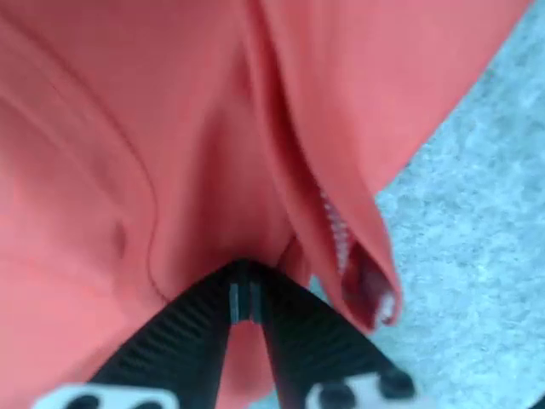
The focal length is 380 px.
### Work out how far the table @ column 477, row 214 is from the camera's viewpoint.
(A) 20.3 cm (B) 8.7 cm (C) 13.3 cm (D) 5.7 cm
(C) 13.3 cm

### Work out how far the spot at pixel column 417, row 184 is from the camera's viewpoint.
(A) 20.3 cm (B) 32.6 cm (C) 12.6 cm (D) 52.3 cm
(C) 12.6 cm

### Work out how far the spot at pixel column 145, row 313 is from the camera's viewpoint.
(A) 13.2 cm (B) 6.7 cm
(A) 13.2 cm

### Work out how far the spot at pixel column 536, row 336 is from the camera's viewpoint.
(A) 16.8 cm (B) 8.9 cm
(A) 16.8 cm

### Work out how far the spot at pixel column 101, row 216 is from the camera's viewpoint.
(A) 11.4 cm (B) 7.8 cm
(A) 11.4 cm

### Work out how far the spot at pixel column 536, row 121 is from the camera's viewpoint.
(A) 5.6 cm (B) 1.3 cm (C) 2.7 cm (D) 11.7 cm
(D) 11.7 cm

